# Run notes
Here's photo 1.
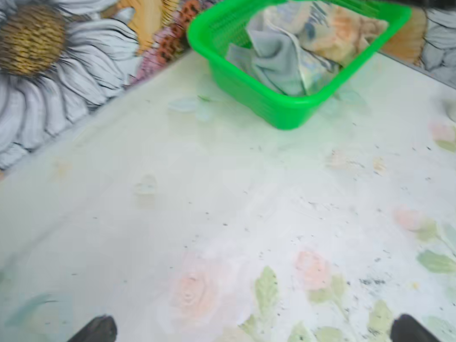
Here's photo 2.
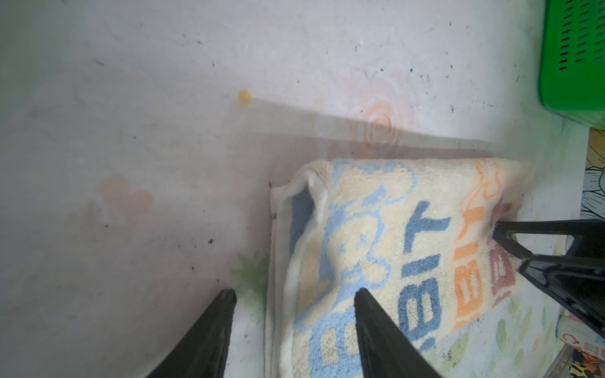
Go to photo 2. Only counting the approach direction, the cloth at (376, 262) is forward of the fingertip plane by 1.9 centimeters.
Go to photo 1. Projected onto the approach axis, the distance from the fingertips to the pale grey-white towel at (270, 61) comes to 40.4 centimeters.
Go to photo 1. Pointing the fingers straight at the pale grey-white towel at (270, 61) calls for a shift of 3.2 centimeters to the right and 2.9 centimeters up.
